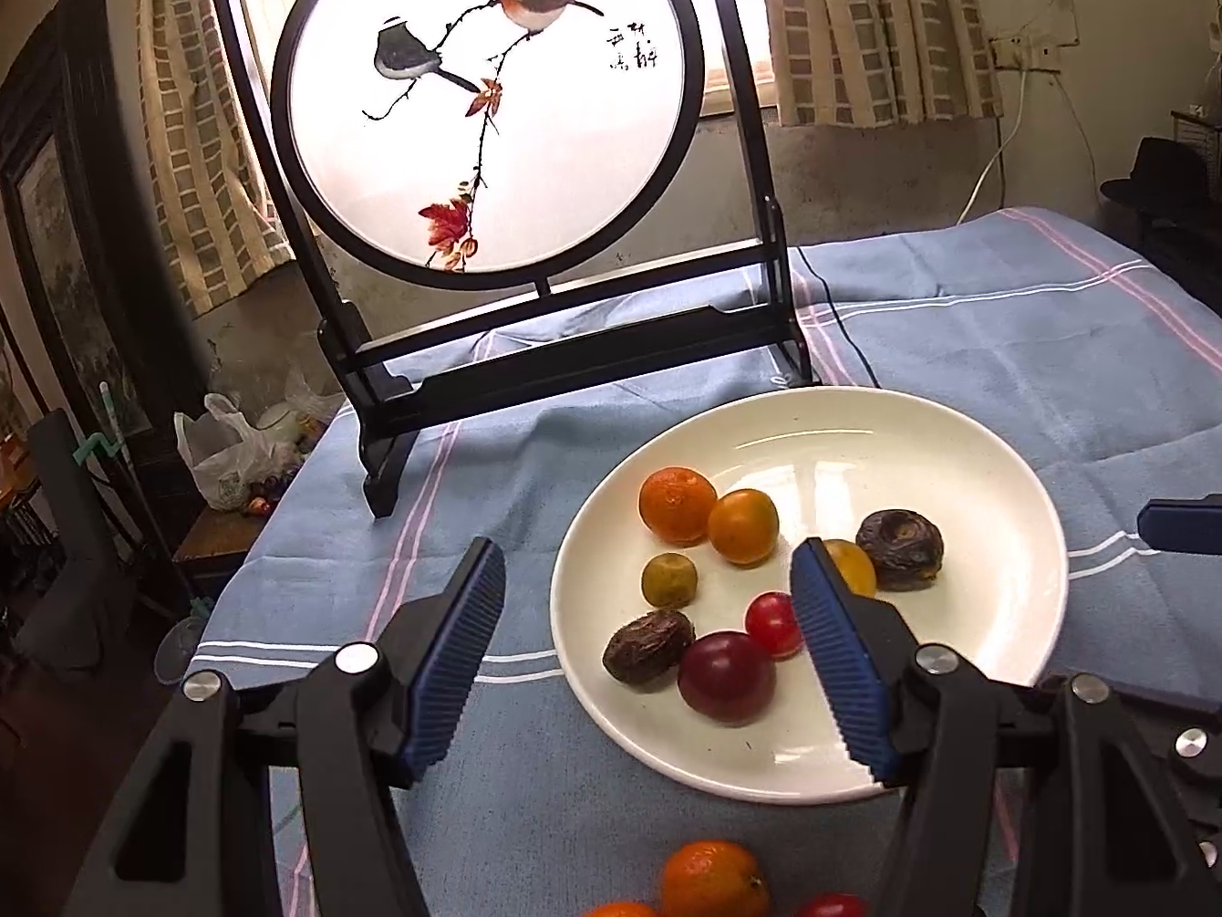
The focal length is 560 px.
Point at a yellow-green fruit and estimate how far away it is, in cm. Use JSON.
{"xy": [666, 581], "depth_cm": 26.5}
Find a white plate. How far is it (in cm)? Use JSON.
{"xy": [833, 453], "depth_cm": 33.1}
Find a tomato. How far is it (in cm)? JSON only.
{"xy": [772, 627], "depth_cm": 22.6}
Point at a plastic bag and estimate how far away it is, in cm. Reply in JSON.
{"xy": [225, 453], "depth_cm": 91.3}
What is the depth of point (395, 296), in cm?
113.2
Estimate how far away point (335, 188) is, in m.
0.328
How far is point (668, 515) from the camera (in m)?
0.295
